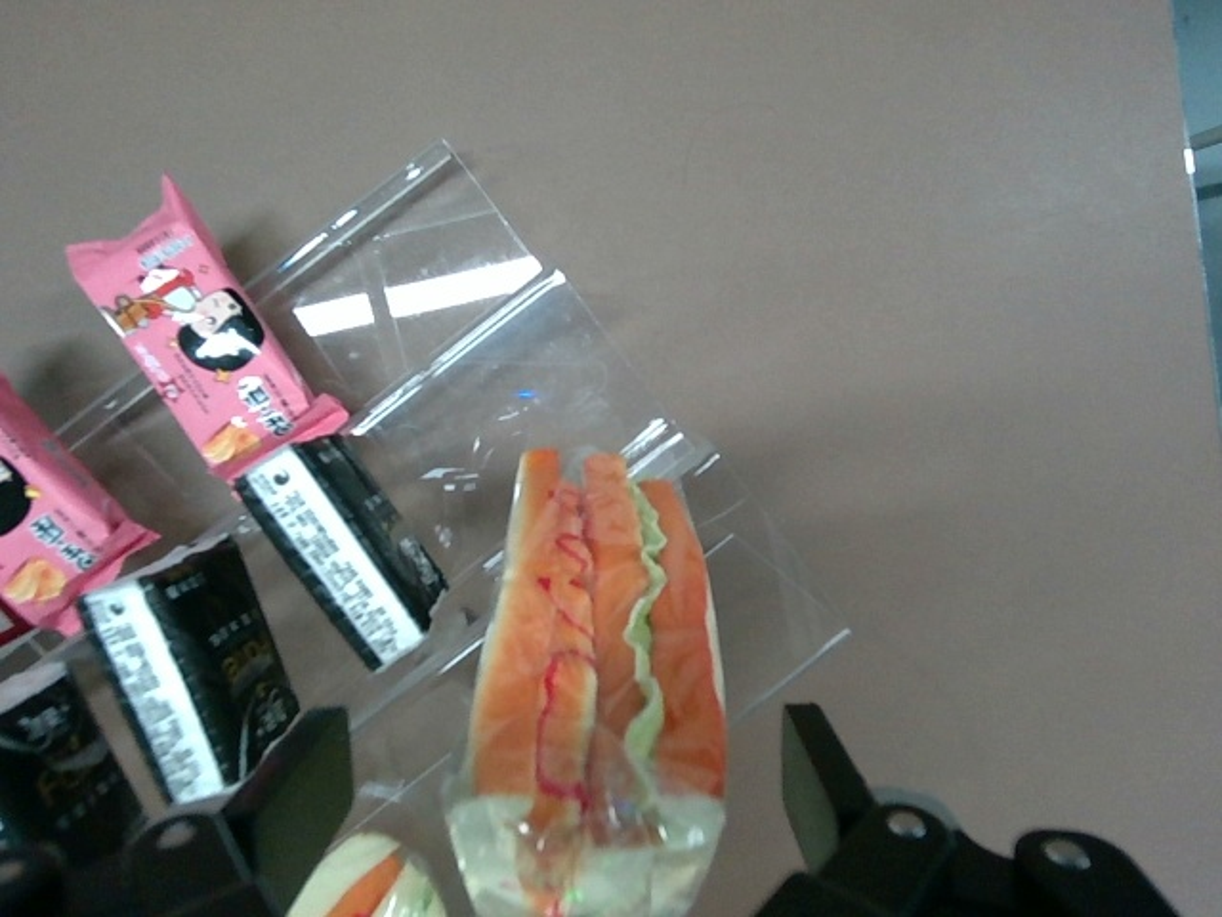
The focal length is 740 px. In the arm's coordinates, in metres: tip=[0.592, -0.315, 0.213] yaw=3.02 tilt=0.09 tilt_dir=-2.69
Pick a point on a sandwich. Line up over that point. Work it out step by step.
Sandwich: pixel (596, 652)
Going straight down, the gripper lands at: (573, 712)
Gap right in the picture ≈ 0.005 m
Gap up in the picture ≈ 0.013 m
Picture right, in the arm's axes = (cos(yaw), sin(yaw)) = (cos(3.02), sin(3.02)) = (-0.993, 0.121)
Picture up, in the arm's axes = (-sin(yaw), cos(yaw)) = (-0.121, -0.993)
Move = gap right × picture right + gap up × picture up = 0.005 × (-0.993, 0.121) + 0.013 × (-0.121, -0.993) = (-0.007, -0.012) m
New position = tip + move = (0.592, -0.315) + (-0.007, -0.012) = (0.585, -0.327) m
Length of the move = √((-0.007)² + (-0.012)²) = 0.014 m
Lined up before moving (within 0.02 m)? 0.014 < 0.02, so yes
